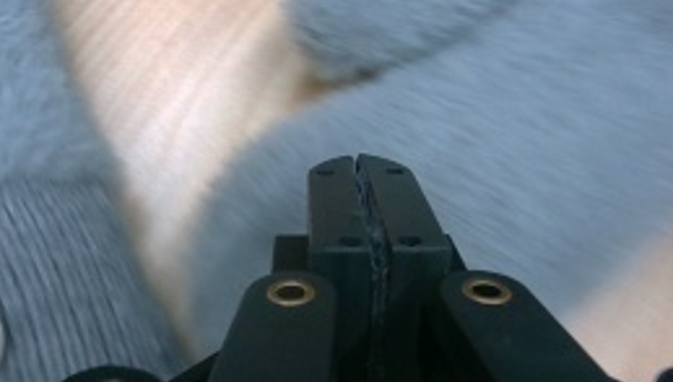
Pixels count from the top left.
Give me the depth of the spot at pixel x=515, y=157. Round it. Estimated at 0.14 m.
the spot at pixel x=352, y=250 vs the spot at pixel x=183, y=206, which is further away Looks like the spot at pixel x=183, y=206.
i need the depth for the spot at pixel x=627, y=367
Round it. Estimated at 0.14 m.
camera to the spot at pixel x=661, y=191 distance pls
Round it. Maybe 0.16 m.
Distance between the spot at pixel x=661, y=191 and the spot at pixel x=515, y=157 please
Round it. They're about 0.05 m apart.
